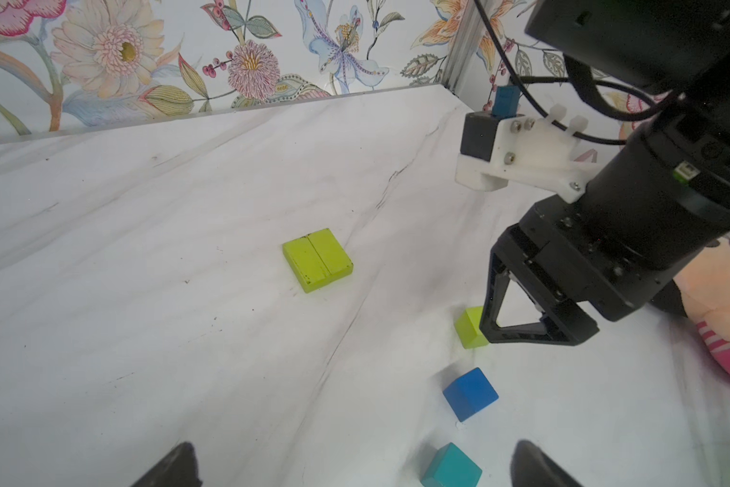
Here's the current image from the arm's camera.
nearer item, the teal cube at (453, 473) vs the blue cube at (470, 394) ... The teal cube
the blue cube at (470, 394) breadth ... 0.040 m
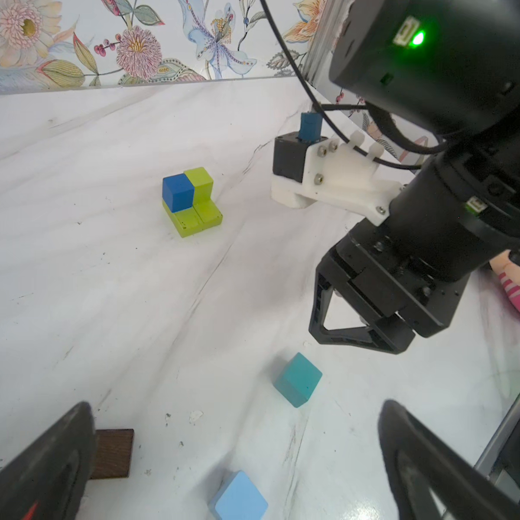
nearer item, the light-blue cube at (237, 502) vs the teal cube at (298, 380) ... The light-blue cube
the teal cube at (298, 380) breadth ... 0.040 m
